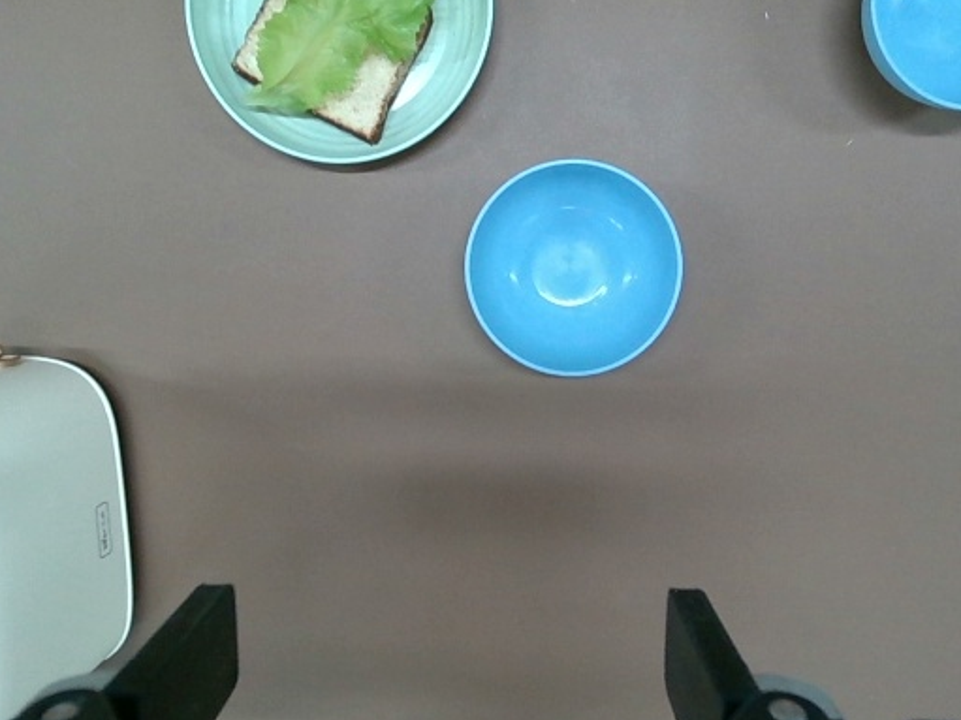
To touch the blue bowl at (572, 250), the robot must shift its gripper 5.9cm to the right, 8.6cm up and 34.0cm forward.
